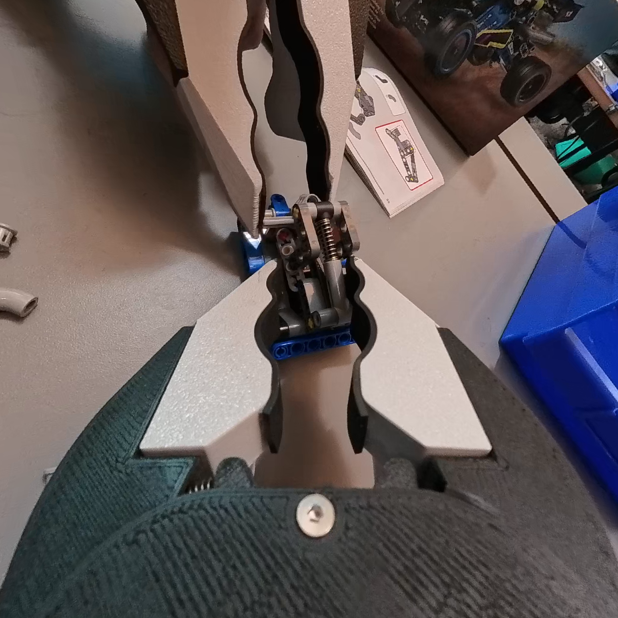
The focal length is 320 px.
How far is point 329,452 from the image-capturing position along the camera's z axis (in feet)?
0.50

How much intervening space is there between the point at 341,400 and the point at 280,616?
0.12 meters

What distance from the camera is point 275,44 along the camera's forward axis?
0.15 metres

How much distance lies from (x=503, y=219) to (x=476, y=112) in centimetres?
11.1

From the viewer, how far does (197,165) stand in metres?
0.17

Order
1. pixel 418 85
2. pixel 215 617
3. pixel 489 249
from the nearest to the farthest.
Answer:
1. pixel 215 617
2. pixel 489 249
3. pixel 418 85

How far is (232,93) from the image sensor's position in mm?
115

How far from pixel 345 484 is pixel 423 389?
9.8 centimetres

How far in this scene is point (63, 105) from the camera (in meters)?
0.14

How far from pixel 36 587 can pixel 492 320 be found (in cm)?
28.1

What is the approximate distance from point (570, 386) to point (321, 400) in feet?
0.58

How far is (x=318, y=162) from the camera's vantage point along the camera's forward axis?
14.4cm

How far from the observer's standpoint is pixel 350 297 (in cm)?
13.0

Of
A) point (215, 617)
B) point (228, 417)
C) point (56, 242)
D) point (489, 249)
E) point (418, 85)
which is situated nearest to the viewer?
point (215, 617)

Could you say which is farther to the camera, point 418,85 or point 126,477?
point 418,85

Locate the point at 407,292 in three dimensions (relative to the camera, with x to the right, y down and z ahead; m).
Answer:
(0.067, -0.012, 0.217)

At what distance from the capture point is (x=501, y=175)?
368mm

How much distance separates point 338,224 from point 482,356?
0.17 meters

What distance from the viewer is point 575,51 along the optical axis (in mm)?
247

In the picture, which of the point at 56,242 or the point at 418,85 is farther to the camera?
the point at 418,85

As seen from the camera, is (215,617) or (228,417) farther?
(228,417)

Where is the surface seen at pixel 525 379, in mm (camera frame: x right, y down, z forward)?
(168, 54, 250)

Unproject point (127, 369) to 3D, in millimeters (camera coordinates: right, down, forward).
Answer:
(-68, 22, 124)
